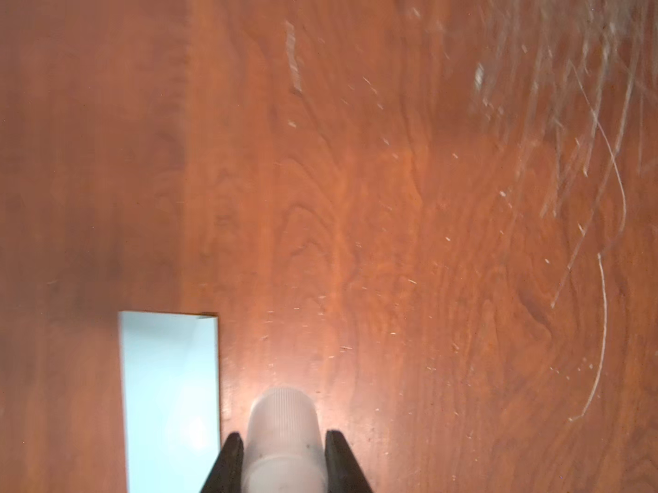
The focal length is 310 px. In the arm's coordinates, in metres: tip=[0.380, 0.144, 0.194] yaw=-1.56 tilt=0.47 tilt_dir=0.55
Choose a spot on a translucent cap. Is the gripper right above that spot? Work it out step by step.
Translucent cap: pixel (284, 474)
Where the gripper would land: (279, 450)
Gap right in the image ≈ 0.005 m
Gap up in the image ≈ 0.002 m
Image right, in the arm's axes = (cos(yaw), sin(yaw)) = (cos(-1.56), sin(-1.56)) = (0.011, -1.000)
Image up, in the arm's axes = (-sin(yaw), cos(yaw)) = (1.000, 0.011)
Move = gap right * image right + gap up * image up = 0.005 * (0.011, -1.000) + 0.002 * (1.000, 0.011) = (0.002, -0.005) m
Goal = tip + move = (0.380, 0.144) + (0.002, -0.005) = (0.382, 0.139) m
Length of the move = sqrt(0.002^2 + (-0.005)^2) = 0.005 m
Lined up (within 0.02 m)? 0.005 < 0.02, so yes
